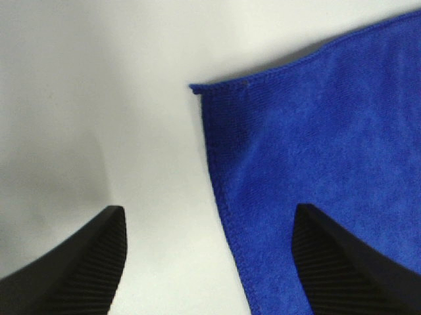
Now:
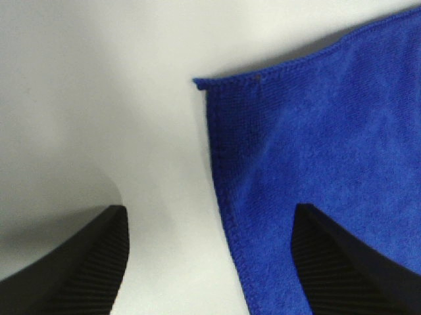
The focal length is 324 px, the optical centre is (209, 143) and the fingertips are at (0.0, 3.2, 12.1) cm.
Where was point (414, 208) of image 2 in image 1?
[403, 204]
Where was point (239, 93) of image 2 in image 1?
[228, 96]
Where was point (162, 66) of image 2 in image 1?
[162, 74]
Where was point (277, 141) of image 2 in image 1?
[266, 139]
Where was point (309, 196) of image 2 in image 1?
[298, 189]
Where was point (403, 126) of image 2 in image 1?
[387, 127]
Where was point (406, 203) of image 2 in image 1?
[394, 198]
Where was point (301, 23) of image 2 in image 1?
[284, 35]
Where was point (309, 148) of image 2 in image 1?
[296, 146]
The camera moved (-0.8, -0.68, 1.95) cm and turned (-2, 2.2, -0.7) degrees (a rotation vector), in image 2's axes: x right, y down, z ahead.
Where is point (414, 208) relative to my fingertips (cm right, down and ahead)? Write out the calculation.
Same point in image 1: (403, 204)
Lens distortion: small
Corrected for the turn = (403, 204) rotated by (2, -2.2, 0.7) degrees = (385, 193)
Parallax in x = 385 - 414 = -29 px
Pixels from centre = 385 - 209 = 176 px
Depth = (focal length × move right - pixels from centre × move ahead) / parallax = (324 × (-0.8) - 176 × 1.95) / (-29) = (-259.2 - 343.2) / (-29) = -602.4 / (-29) = 20.8 cm
Right of the camera ≈ 13.0 cm
Down from the camera ≈ 4.1 cm
Offset = (right, down, depth) - fingertips = (13.0, 4.1, 20.8) - (0.0, 3.2, 12.1) = (13.0, 0.9, 8.7) cm
Between the fingers? no
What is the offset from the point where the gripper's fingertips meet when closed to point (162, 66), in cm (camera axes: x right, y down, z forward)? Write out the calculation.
Same point in image 1: (162, 74)
Lens distortion: small
Corrected for the turn = (162, 74) rotated by (2, -2.2, 0.7) degrees = (150, 61)
Parallax in x = 150 - 162 = -12 px
Pixels from centre = 150 - 209 = -59 px
Depth = (focal length × move right - pixels from centre × move ahead) / parallax = (324 × (-0.8) - (-59) × 1.95) / (-12) = (-259.2 - (-115.05)) / (-12) = -144.15 / (-12) = 12.0 cm
Right of the camera = (x - centre x) × depth / focal length = (162 - 209) × 12.0 / 324 = -1.7 cm
Down from the camera = (y - centre y) × depth / focal length = (66 - 143) × 12.0 / 324 = -2.9 cm
Offset = (right, down, depth) - fingertips = (-1.7, -2.9, 12.0) - (0.0, 3.2, 12.1) = (-1.7, -6.1, -0.1) cm
Between the fingers? no
